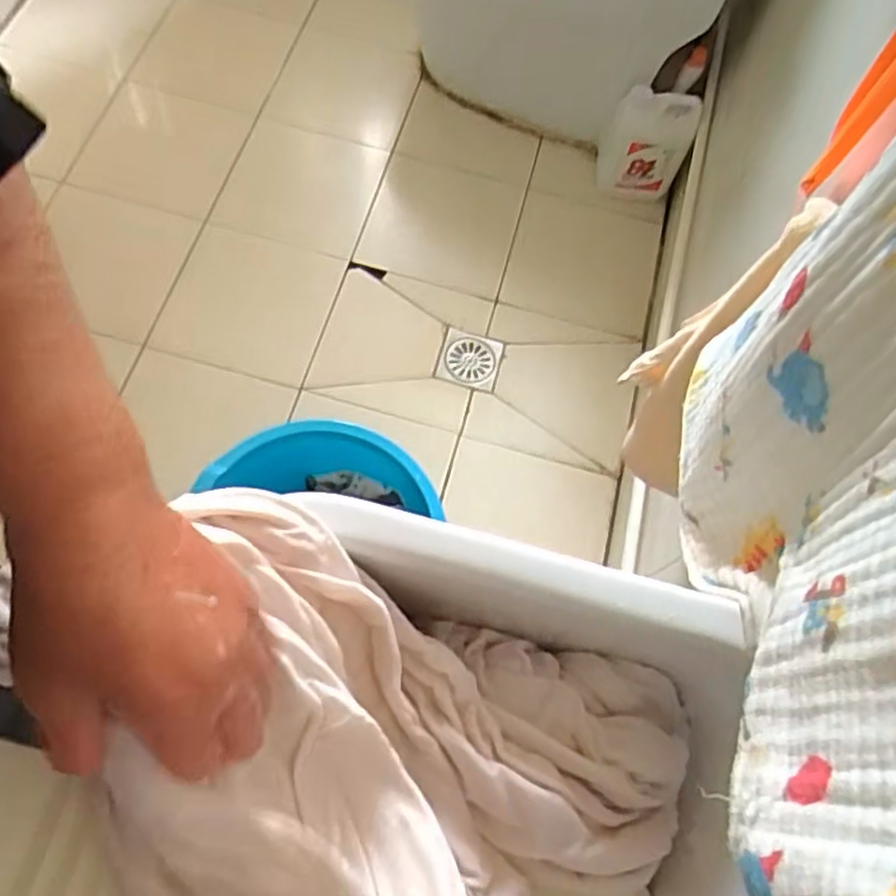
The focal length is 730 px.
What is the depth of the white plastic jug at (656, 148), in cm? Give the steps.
Opposite edges: (672, 92), (621, 194)
Actual span ≈ 23.2 cm
Span in the image = √((672 - 621)² + (194 - 92)²) = 114 px
Depth = focal length · actual span / span in the image = 730 · 23.2 / 114 = 148.6 cm
